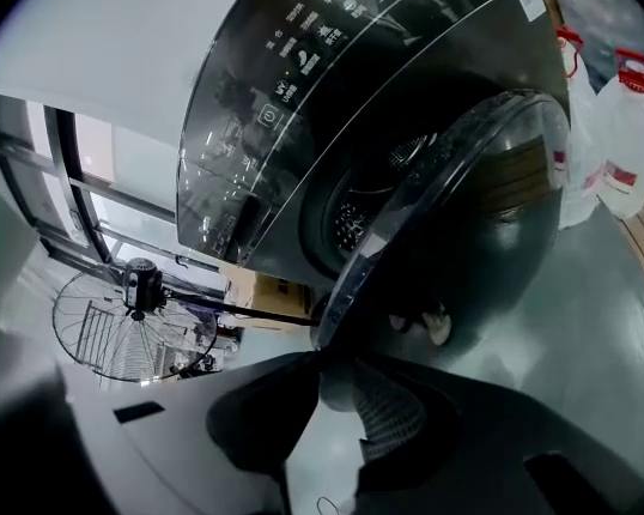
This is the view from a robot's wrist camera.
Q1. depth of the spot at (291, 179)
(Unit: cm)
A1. 18.3 cm.

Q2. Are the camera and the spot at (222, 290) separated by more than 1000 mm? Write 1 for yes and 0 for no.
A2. 1

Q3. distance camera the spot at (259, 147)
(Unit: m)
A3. 0.154 m.

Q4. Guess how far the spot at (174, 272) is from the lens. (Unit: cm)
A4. 217.5 cm.

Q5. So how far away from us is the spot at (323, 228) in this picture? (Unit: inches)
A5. 10.5 in.

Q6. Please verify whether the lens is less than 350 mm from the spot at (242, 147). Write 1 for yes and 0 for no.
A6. 1

